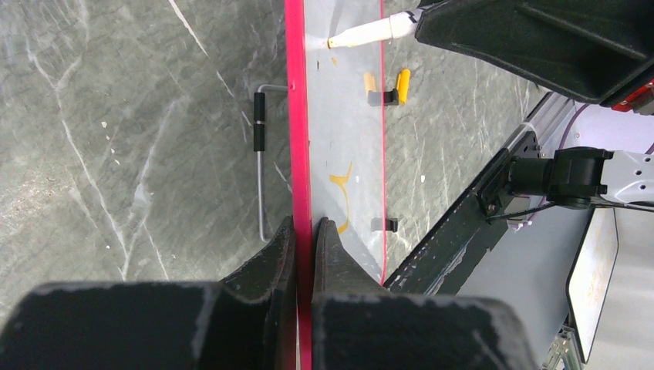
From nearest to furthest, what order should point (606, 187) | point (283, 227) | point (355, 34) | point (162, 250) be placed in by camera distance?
point (283, 227) < point (355, 34) < point (162, 250) < point (606, 187)

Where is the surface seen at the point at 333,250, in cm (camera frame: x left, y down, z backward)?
(-0.2, 2.0, -10.3)

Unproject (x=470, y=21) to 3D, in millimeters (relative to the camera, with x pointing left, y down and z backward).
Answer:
(-56, -64, -129)

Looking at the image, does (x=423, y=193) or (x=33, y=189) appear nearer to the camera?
(x=33, y=189)

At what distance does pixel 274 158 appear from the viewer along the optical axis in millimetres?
333

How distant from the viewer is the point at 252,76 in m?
0.313

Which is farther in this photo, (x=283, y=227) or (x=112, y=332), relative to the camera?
(x=283, y=227)

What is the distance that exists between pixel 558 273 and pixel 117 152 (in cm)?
86.5

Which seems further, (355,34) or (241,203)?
(241,203)

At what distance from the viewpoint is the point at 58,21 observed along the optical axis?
232 mm

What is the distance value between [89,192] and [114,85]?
0.084 metres

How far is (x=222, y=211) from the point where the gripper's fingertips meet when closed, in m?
0.182

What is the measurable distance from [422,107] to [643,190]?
28.5 centimetres

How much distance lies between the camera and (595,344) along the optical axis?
33.74 inches

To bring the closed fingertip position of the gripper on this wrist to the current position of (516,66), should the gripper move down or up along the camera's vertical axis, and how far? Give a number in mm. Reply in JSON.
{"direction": "up", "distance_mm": 68}

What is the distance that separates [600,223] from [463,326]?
1.057m

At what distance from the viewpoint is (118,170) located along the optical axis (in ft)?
0.848

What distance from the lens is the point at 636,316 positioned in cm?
87.2

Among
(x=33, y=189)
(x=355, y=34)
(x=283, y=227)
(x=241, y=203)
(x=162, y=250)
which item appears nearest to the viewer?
(x=283, y=227)

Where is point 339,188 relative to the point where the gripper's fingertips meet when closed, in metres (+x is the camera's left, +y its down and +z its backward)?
(-0.013, -0.017, -0.029)

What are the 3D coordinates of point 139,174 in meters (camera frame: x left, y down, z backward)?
(0.150, -0.010, -0.267)

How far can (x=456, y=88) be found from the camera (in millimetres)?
485

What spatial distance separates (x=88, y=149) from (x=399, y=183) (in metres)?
0.333

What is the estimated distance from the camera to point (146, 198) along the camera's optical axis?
27.1cm

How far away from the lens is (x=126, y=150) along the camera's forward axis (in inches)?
10.27

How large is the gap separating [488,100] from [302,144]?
510 mm

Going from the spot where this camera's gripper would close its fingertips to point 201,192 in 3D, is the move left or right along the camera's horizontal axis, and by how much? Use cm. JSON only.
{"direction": "left", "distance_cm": 10.4}
